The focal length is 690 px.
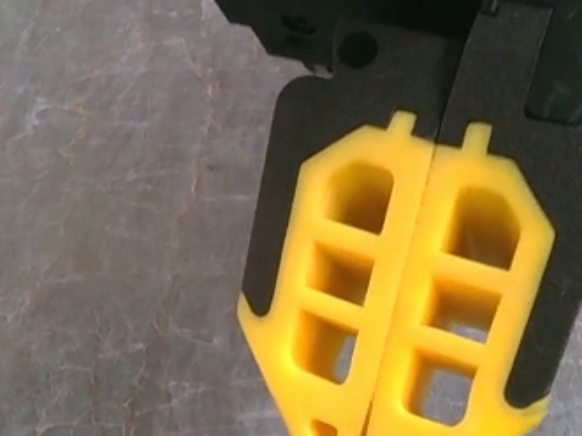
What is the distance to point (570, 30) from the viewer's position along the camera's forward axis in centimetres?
9.5

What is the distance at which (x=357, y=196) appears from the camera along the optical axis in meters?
0.11

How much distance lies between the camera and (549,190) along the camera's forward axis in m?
0.10

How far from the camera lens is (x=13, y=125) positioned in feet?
1.20

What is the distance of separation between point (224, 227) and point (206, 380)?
0.08m

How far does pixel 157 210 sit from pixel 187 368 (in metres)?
0.09

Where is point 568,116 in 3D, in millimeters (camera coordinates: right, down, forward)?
(38, -14, 94)

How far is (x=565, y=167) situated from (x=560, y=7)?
22mm

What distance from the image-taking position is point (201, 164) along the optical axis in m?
0.35

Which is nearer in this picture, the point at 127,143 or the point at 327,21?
the point at 327,21

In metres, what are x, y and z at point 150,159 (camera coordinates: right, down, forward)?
(-0.070, -0.029, 0.351)

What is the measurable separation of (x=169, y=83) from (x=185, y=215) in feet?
0.31

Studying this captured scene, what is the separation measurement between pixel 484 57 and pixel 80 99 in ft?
1.03

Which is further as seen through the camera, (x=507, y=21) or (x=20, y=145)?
(x=20, y=145)

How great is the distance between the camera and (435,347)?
0.10m

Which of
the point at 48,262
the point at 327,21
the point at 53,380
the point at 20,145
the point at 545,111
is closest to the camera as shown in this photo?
the point at 545,111

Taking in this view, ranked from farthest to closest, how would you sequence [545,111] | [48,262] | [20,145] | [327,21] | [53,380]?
[20,145] → [48,262] → [53,380] → [327,21] → [545,111]

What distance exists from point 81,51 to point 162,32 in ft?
0.16

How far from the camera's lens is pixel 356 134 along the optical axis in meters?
0.11

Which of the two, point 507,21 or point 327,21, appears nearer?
point 507,21

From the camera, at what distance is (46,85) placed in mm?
384

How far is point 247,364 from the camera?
280mm

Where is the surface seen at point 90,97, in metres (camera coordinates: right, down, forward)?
(-0.107, -0.064, 0.379)
